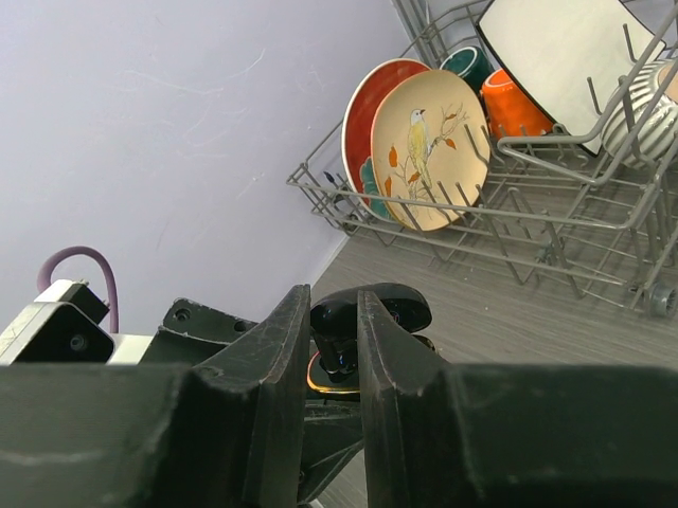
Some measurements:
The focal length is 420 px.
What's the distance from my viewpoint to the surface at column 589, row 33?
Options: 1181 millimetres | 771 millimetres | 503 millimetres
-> 503 millimetres
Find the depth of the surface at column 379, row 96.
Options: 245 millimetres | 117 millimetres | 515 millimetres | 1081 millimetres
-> 515 millimetres
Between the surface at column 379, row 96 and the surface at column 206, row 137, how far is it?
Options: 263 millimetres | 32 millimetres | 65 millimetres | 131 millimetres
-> 263 millimetres
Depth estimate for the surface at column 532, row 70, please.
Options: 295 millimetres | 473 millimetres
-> 473 millimetres
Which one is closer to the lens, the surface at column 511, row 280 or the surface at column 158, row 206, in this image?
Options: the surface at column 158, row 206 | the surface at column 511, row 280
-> the surface at column 511, row 280
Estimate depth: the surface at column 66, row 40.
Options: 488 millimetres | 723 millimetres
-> 488 millimetres
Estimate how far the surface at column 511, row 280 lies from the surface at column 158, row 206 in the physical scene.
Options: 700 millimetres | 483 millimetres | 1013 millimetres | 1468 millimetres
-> 483 millimetres
